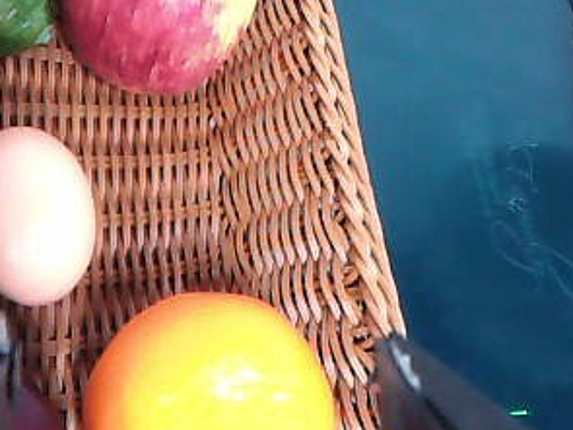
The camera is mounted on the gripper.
closer to camera: point column 228, row 331 or point column 517, row 224? Tell me briefly.
Answer: Point column 228, row 331, I think.
What's the distance to point column 100, row 30 from the camera position? Tell me briefly.
Answer: Depth: 29.9 cm.
From where this photo was taken, how far away is point column 10, row 152? Tell me briefly.
Answer: Approximately 28.1 cm.
Work out how far point column 368, row 88 is from the camera's viewpoint. Tell me briefly.
Answer: Its depth is about 40.4 cm.
Judge whether point column 166, row 123 lies more than 90 cm away from the camera.
Answer: no
How far is point column 519, row 273 from where the picture was taken? Tell me briefly.
Answer: I'd estimate 40.5 cm.
